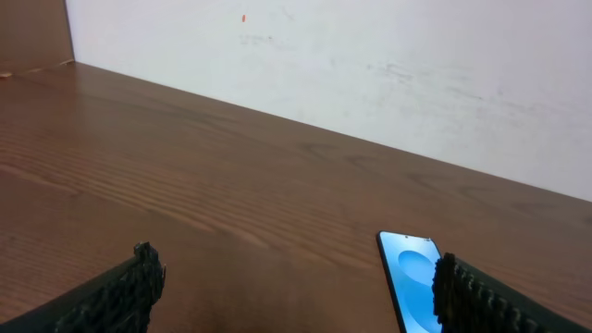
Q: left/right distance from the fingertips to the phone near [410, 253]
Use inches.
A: 5.1 right
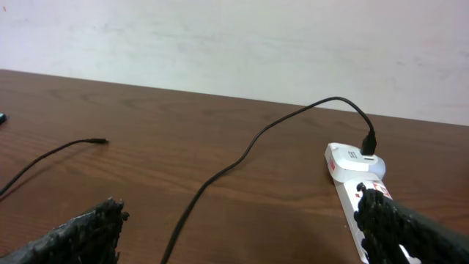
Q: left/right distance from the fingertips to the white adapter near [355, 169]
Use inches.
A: 6.3 right
